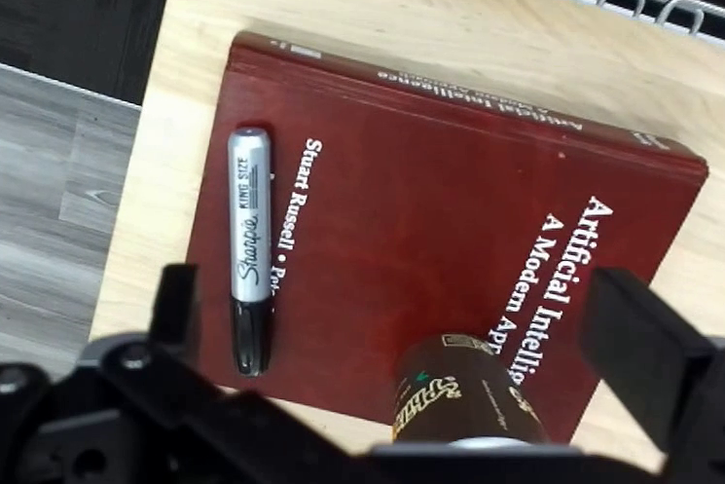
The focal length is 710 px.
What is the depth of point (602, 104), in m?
0.38
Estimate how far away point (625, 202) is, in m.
0.36
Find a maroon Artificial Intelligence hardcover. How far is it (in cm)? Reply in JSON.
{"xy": [461, 197], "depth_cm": 36.3}
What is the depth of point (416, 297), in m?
0.39
